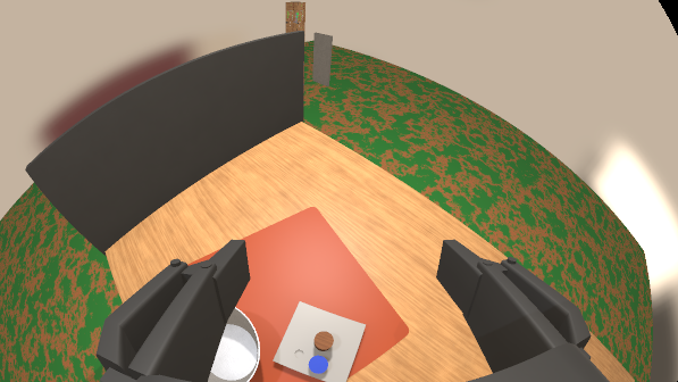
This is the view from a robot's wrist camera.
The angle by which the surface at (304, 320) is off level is 0 deg.
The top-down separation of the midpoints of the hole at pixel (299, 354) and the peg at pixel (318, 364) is 41 mm.
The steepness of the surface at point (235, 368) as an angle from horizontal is 0 deg.
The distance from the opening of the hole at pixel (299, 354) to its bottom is 5 mm.
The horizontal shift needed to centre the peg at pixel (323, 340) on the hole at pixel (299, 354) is 51 mm.
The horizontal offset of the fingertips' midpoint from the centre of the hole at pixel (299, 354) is 49 mm.
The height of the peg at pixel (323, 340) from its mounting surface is 43 mm.
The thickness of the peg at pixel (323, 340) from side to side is 35 mm.
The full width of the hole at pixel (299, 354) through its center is 18 mm.
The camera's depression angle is 48 deg.
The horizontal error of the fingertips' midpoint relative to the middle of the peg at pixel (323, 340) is 3 mm.
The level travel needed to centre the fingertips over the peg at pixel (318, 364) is 45 mm.
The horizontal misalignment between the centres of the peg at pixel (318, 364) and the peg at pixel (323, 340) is 46 mm.
